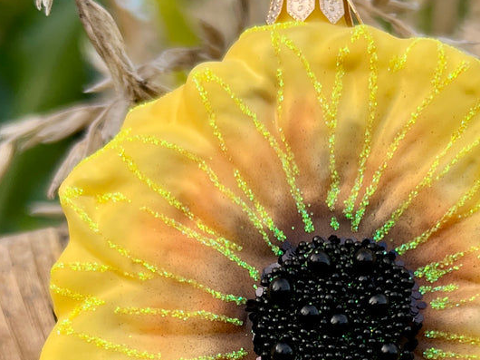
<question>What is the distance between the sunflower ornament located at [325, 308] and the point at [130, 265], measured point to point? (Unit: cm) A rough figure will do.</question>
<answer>Approx. 3 cm</answer>
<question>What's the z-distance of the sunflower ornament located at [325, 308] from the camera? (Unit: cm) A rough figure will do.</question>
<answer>Approx. 18 cm</answer>
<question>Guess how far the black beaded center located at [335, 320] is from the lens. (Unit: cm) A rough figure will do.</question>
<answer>Approx. 17 cm</answer>
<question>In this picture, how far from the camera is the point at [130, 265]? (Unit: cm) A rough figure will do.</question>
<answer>Approx. 18 cm</answer>
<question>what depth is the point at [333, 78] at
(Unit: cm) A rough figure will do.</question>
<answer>Approx. 18 cm</answer>
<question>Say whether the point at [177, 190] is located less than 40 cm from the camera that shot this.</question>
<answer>Yes</answer>
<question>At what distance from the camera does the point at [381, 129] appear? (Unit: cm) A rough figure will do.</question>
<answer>Approx. 18 cm</answer>
